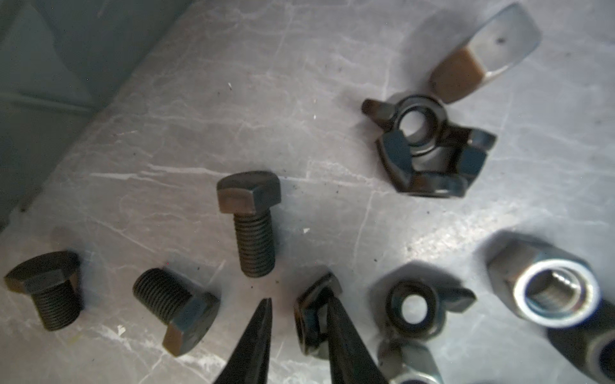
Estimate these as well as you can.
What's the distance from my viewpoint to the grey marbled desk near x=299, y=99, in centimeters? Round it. The camera is 9 cm from the grey marbled desk near x=299, y=99.
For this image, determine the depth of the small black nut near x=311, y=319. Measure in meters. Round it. It's 0.09 m away.
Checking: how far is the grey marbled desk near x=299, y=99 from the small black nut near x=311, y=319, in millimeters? Roughly 87 mm in a straight line.
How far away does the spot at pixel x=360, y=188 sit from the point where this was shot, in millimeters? About 91 mm.
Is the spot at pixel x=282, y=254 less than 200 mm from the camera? yes
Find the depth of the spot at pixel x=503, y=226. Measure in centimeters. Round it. It's 8 cm away.
